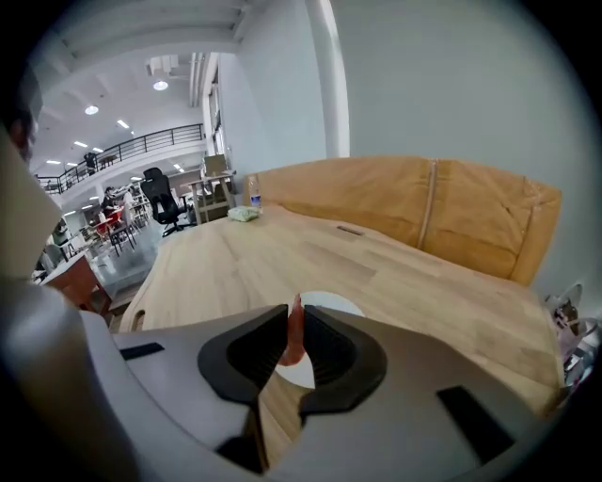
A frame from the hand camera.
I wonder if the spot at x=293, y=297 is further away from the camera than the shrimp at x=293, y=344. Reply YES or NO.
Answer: YES.
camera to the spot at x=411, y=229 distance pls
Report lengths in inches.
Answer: About 16.1 inches from the camera.
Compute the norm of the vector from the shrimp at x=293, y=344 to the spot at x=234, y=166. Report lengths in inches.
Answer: Around 91.2 inches.
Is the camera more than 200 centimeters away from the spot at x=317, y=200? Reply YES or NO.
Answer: NO.
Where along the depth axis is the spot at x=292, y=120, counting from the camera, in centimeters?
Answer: Maybe 73.4 centimeters.
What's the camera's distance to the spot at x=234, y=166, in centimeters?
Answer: The depth is 186.3 centimeters.
